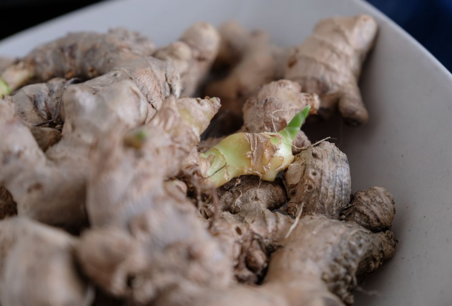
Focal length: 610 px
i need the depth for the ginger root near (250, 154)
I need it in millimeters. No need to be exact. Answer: The depth is 220 millimetres.
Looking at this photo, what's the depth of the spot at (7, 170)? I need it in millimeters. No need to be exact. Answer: The depth is 194 millimetres.
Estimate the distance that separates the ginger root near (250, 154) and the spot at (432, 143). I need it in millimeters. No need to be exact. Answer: I get 68 millimetres.
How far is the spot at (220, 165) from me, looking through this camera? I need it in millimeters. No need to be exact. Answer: 219 millimetres, roughly.
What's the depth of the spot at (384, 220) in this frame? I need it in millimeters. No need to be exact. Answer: Roughly 217 millimetres.
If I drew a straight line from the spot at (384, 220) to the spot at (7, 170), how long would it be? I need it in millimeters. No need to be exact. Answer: Looks like 129 millimetres.
